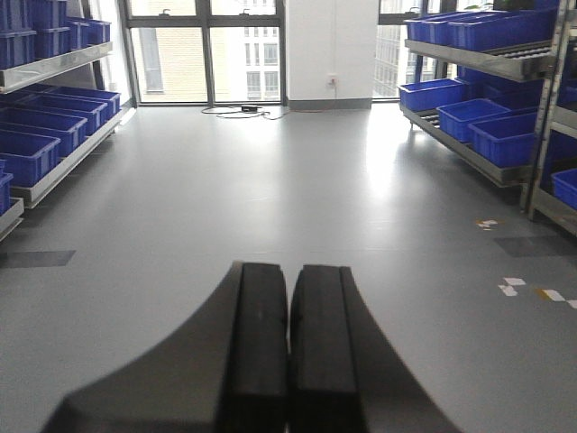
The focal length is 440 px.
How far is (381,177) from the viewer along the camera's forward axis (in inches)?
111.07

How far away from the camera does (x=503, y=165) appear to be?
2406 mm

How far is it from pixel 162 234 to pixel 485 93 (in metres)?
2.78

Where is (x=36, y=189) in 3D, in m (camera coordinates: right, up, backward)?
(-1.162, 0.029, -2.128)

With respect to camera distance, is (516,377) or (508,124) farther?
(508,124)

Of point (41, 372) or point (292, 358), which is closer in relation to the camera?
point (292, 358)

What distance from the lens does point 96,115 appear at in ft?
10.15

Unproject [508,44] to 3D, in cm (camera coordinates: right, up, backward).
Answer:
(137.6, 91.2, -270.1)

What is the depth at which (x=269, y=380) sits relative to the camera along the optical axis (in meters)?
0.08

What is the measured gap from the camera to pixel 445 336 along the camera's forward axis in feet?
4.73

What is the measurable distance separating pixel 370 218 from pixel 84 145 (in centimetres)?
184.6

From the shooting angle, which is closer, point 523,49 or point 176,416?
point 176,416

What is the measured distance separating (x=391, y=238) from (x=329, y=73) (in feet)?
9.91

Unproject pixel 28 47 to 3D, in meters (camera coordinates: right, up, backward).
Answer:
(-1.215, 0.717, -2.153)

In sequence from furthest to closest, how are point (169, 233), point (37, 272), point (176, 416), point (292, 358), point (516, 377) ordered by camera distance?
point (169, 233), point (37, 272), point (516, 377), point (292, 358), point (176, 416)

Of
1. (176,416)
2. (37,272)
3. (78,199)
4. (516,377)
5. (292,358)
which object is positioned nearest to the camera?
(176,416)

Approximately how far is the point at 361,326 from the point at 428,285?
5.676ft

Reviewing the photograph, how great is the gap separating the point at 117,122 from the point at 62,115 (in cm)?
79.8

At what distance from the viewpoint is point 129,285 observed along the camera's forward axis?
1725 mm

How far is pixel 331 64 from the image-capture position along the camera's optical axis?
4.66 metres

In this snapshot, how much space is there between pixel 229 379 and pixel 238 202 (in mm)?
2404

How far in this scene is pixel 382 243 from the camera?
202.3 cm

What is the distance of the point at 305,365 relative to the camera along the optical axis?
0.08m
